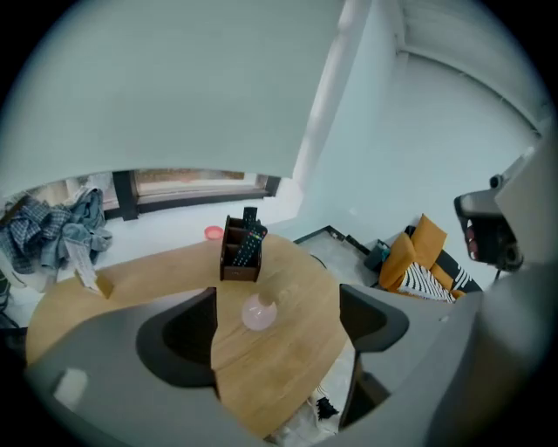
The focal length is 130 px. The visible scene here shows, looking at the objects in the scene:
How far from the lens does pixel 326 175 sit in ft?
3.155

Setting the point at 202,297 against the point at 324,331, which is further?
the point at 324,331

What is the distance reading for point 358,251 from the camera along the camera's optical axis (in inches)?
65.01

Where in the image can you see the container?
(259, 312)

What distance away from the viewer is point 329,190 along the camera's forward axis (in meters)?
1.159

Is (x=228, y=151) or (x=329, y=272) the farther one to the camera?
(x=228, y=151)

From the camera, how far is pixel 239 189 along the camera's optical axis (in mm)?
980

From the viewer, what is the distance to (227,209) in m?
0.803

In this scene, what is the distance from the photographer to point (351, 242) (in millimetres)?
1720

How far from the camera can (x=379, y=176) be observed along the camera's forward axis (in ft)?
4.346

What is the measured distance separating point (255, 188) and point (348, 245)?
1467 millimetres

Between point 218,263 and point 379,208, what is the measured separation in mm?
1772

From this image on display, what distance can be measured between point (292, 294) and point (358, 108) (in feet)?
4.314

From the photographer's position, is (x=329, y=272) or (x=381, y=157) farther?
(x=381, y=157)

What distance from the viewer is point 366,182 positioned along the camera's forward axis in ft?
4.711

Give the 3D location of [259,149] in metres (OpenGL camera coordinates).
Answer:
(-0.110, 0.389, -0.650)

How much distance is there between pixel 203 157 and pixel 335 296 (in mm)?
767

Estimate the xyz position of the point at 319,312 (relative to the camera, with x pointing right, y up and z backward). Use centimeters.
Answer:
(11.6, -26.4, -33.3)
